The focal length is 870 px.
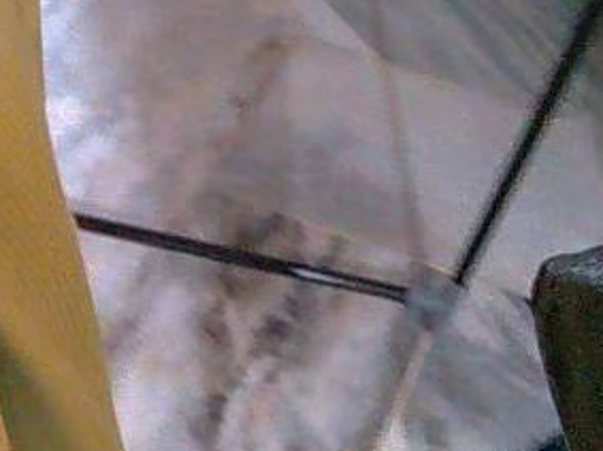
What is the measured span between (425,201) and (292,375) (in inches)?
11.21

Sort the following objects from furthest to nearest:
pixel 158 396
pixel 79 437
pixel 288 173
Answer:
1. pixel 288 173
2. pixel 158 396
3. pixel 79 437

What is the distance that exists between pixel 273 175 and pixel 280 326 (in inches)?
7.35

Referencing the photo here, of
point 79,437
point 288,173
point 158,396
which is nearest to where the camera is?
point 79,437

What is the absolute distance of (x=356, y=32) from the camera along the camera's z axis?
115.2cm

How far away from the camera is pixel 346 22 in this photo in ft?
3.800

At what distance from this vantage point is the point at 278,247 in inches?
36.91

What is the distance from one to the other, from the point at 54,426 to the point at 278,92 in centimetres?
99.3

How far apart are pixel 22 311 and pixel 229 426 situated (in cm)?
75.5

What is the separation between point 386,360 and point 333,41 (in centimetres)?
43.6

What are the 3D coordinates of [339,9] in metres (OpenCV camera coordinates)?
(0.047, -0.285, 1.169)

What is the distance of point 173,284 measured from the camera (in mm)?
873

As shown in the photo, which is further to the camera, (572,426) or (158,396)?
(158,396)

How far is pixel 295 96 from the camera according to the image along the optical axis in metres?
1.061

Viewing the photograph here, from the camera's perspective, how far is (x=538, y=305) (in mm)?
107

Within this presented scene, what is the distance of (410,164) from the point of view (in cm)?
105.1

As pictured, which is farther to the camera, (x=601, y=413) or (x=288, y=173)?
(x=288, y=173)

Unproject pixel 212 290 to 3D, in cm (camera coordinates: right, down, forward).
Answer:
(-9.3, 6.6, 88.3)

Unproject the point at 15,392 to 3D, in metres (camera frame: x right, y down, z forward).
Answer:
(-0.027, 0.016, 0.081)

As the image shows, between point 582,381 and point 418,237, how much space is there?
91.1cm

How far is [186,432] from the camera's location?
796 millimetres

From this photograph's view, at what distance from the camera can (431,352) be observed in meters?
0.936
